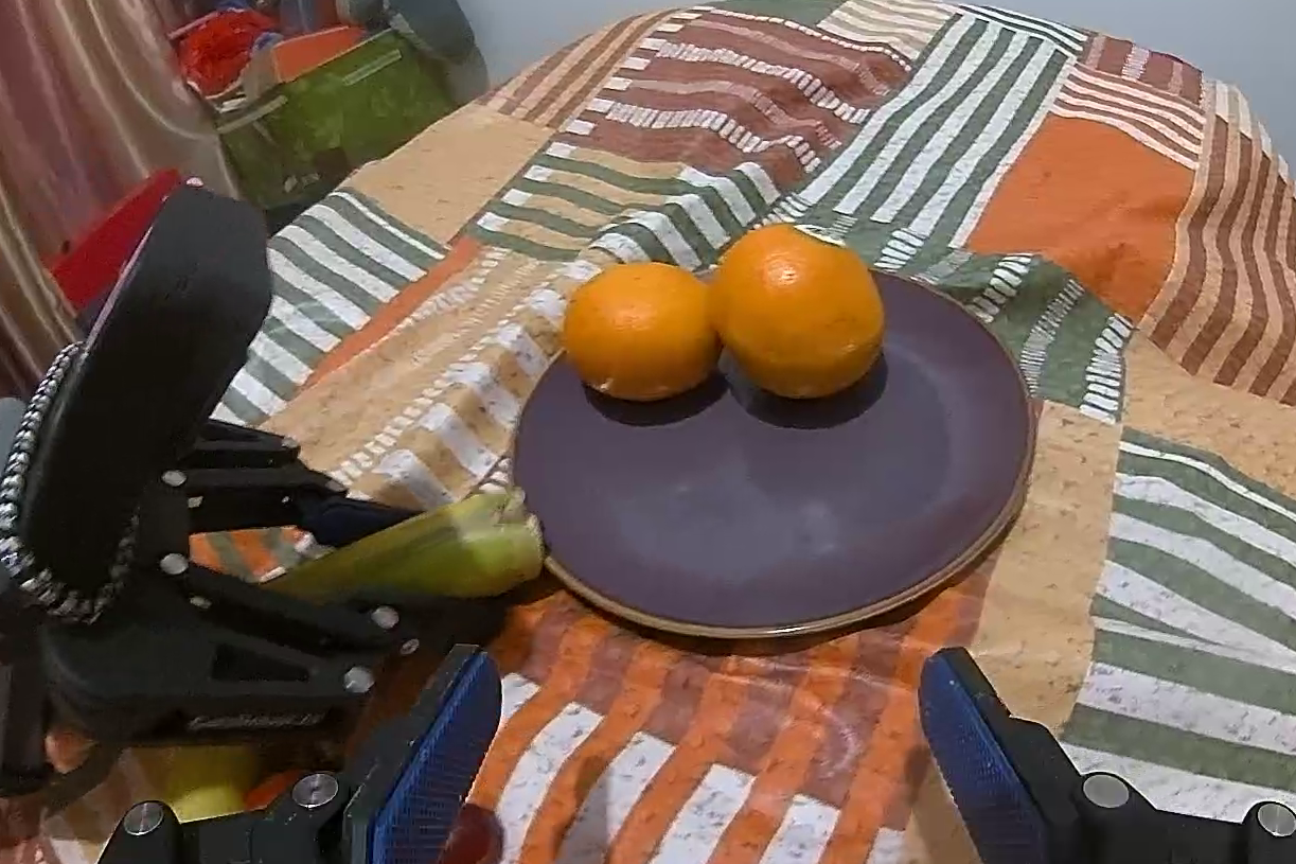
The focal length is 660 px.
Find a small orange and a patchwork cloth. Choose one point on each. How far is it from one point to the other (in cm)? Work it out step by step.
Small orange: at (639, 337), depth ~ 23.7 cm
Patchwork cloth: at (1215, 611), depth ~ 16.5 cm
Offset across the image ~ 21.5 cm
Depth offset = 23.7 - 16.5 = 7.2 cm
Total distance = sqrt(offset across the image**2 + depth offset**2) = sqrt(21.5**2 + 7.2**2) = 22.7 cm
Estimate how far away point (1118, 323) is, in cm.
28.6
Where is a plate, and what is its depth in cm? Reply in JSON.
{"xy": [722, 510], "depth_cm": 22.5}
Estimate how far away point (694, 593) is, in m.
0.198
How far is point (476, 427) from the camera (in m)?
0.255
